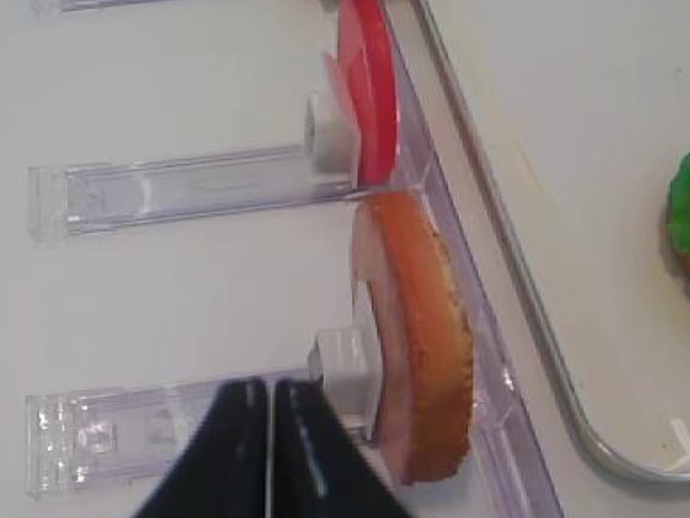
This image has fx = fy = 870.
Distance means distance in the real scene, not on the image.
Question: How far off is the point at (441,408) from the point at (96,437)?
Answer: 11.7 centimeters

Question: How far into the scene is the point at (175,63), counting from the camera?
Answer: 36.1 centimeters

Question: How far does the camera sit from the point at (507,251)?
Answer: 31.5 centimeters

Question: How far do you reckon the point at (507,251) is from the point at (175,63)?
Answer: 15.9 centimeters

